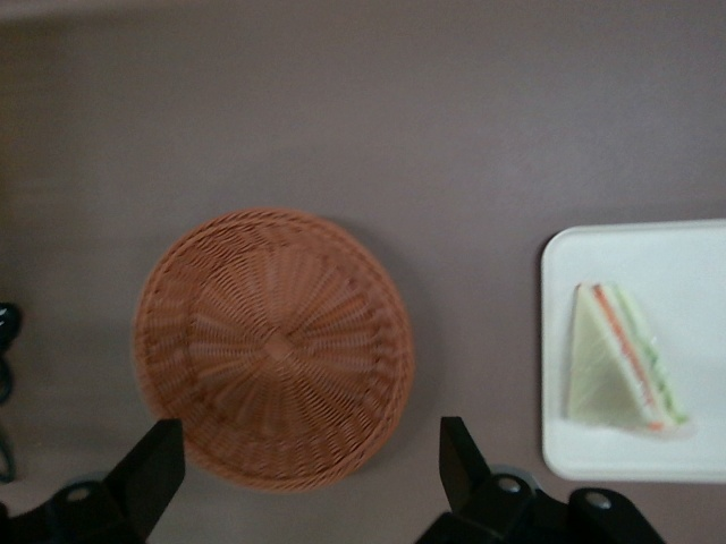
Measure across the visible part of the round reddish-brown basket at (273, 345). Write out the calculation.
True size ~ 28.9 cm
Opposite edges: (186, 236), (364, 460)
Size in pixels = sqrt((364 - 186)**2 + (460 - 236)**2) = 286 px
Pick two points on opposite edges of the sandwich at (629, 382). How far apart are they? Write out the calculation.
True size ~ 13.0 cm
Opposite edges: (626, 428), (635, 302)
Size in pixels = sqrt((635 - 626)**2 + (428 - 302)**2) = 126 px
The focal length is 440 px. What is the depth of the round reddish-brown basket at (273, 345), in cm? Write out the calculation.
Distance from the camera = focal length * true size / size in pixels = 440 * 28.9 / 286 = 44.5 cm
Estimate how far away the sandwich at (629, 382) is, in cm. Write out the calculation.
Distance from the camera = focal length * true size / size in pixels = 440 * 13.0 / 126 = 45.4 cm
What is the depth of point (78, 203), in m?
0.512
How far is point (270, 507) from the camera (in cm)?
52.2
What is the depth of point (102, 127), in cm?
49.9
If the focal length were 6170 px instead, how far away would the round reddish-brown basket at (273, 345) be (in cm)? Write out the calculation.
Distance from the camera = focal length * true size / size in pixels = 6170 * 28.9 / 286 = 623.5 cm
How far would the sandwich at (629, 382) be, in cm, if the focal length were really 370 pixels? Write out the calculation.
Distance from the camera = focal length * true size / size in pixels = 370 * 13.0 / 126 = 38.2 cm
